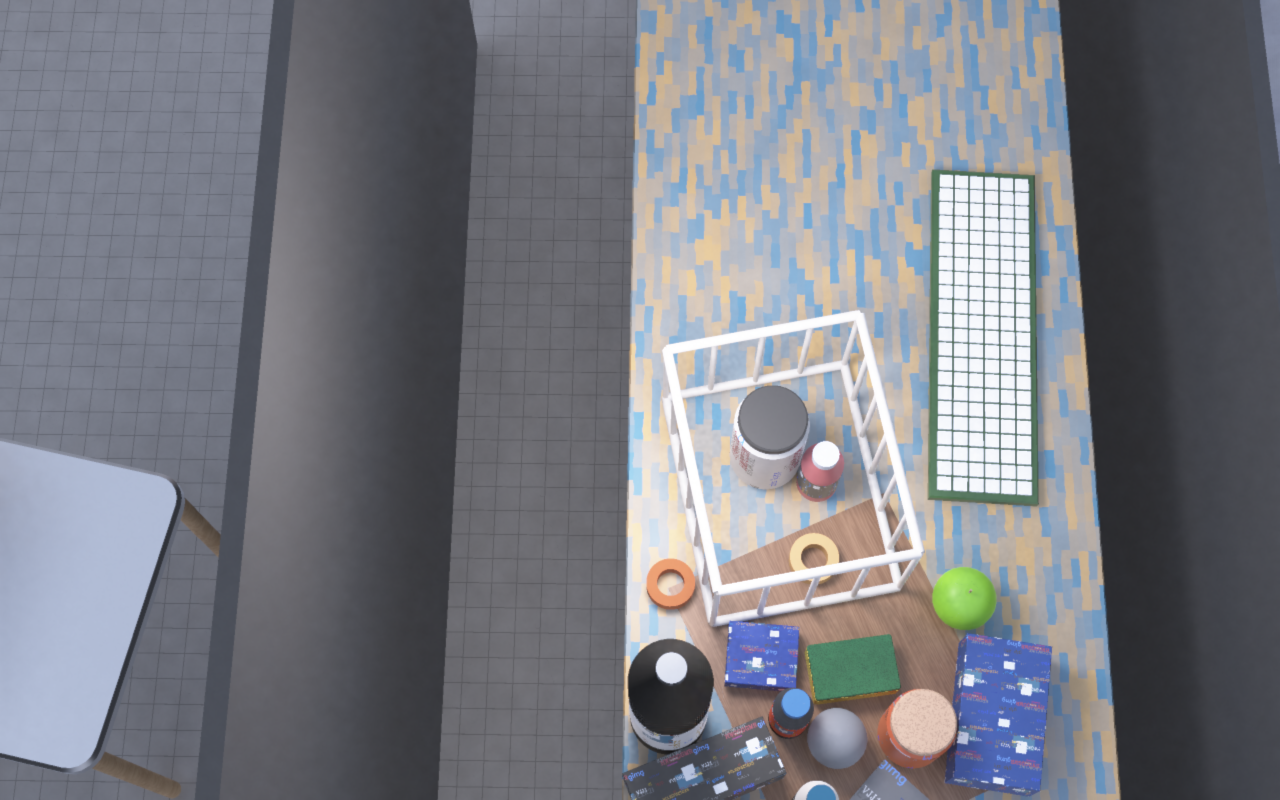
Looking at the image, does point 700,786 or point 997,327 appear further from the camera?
point 997,327

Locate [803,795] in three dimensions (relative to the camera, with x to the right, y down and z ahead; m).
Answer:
(0.173, 0.418, 1.775)

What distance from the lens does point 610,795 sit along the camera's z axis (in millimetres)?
2746

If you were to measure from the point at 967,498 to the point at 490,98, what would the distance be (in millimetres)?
1515

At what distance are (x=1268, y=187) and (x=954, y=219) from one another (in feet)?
1.288

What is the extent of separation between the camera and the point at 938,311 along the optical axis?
2.072 m

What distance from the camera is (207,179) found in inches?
122.65

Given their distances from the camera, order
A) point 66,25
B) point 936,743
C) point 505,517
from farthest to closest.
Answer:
point 66,25 > point 505,517 > point 936,743

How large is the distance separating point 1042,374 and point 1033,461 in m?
0.119

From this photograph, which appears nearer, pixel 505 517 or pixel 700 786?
pixel 700 786

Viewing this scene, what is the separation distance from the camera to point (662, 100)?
218.5 centimetres

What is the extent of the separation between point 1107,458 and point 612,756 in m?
0.933

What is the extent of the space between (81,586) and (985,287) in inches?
52.26

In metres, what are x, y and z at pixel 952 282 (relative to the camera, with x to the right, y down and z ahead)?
(0.388, -0.146, 2.084)

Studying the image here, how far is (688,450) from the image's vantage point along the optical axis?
6.053 feet

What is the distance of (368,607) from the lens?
2.059 meters

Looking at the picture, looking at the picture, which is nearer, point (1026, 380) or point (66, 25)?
point (1026, 380)

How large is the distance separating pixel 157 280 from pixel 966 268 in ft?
5.261

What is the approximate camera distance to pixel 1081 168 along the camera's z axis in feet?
8.751

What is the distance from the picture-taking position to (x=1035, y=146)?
216.1 centimetres

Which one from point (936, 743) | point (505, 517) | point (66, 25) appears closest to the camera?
point (936, 743)

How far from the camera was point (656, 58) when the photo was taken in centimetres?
220.6

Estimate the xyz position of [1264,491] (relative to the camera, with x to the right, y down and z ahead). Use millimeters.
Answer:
(687, 101, 1848)
